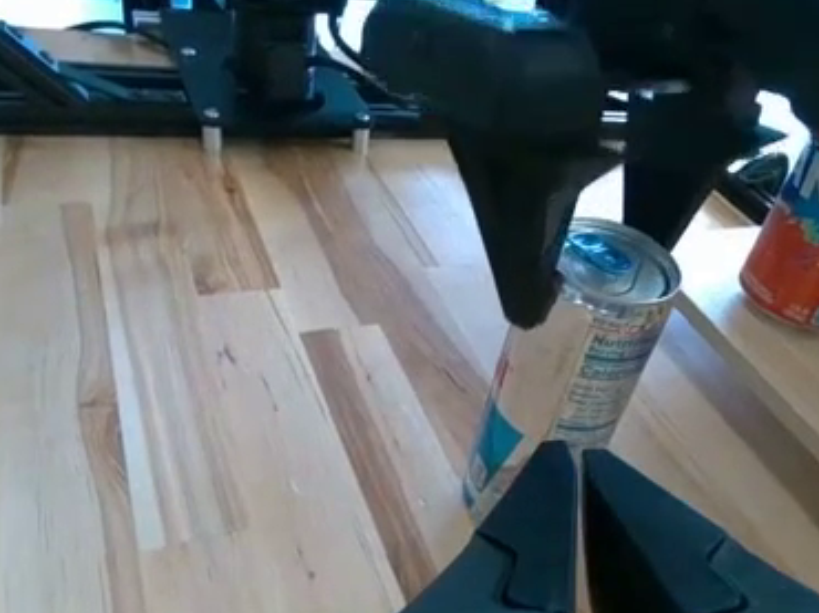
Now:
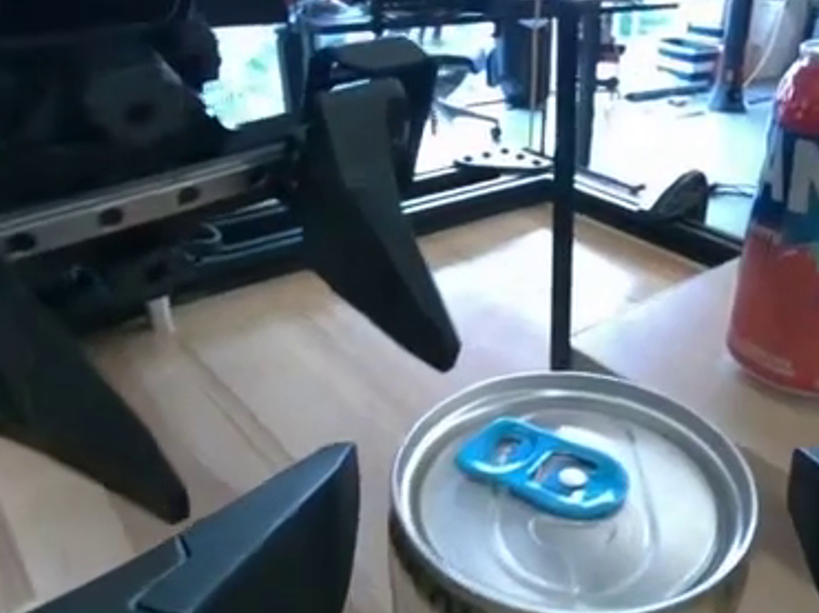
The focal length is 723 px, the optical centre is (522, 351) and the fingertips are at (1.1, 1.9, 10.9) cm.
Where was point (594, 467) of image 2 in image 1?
[619, 259]
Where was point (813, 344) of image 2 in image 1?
[789, 285]
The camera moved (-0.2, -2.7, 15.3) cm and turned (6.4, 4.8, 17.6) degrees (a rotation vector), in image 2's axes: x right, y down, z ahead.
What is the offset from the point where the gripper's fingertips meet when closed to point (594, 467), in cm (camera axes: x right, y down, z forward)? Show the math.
Same point in image 1: (619, 259)
Lens distortion: small
Corrected for the turn = (619, 259) rotated by (-6.4, -4.8, -17.6) degrees = (539, 324)
Disparity in y = 324 − 467 = -143 px
Pixels from centre = 324 − 351 = -27 px
Depth = (focal length × move down − pixels from centre × move ahead) ÷ disparity = (723 × (-2.7) − (-27) × 15.3) ÷ (-143) = (-1952.1 − (-413.1)) ÷ (-143) = -1539 ÷ (-143) = 10.8 cm
Right of the camera = (x − centre x) × depth ÷ focal length = (594 − 522) × 10.8 ÷ 723 = 1.1 cm
Down from the camera = (y − centre y) × depth ÷ focal length = (467 − 351) × 10.8 ÷ 723 = 1.7 cm
From the fingertips = (right, down, depth) − fingertips = (1.1, 1.7, 10.8) − (1.1, 1.9, 10.9) = (0.0, -0.2, -0.1) cm
Would the fingertips close on that exact spot? yes
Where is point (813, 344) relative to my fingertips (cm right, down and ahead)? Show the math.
Same point in image 1: (789, 285)
Lens distortion: small
Corrected for the turn = (789, 285) rotated by (-6.4, -4.8, -17.6) degrees = (702, 300)
Disparity in x = 702 − 813 = -111 px
Pixels from centre = 702 − 522 = 180 px
Depth = (focal length × move right − pixels from centre × move ahead) ÷ disparity = (723 × (-0.2) − 180 × 15.3) ÷ (-111) = (-144.6 − 2754) ÷ (-111) = -2898.6 ÷ (-111) = 26.1 cm
Right of the camera = (x − centre x) × depth ÷ focal length = (813 − 522) × 26.1 ÷ 723 = 10.5 cm
Down from the camera = (y − centre y) × depth ÷ focal length = (344 − 351) × 26.1 ÷ 723 = -0.3 cm
From the fingertips = (right, down, depth) − fingertips = (10.5, -0.3, 26.1) − (1.1, 1.9, 10.9) = (9.4, -2.2, 15.2) cm
Would the fingertips close on that exact spot? no
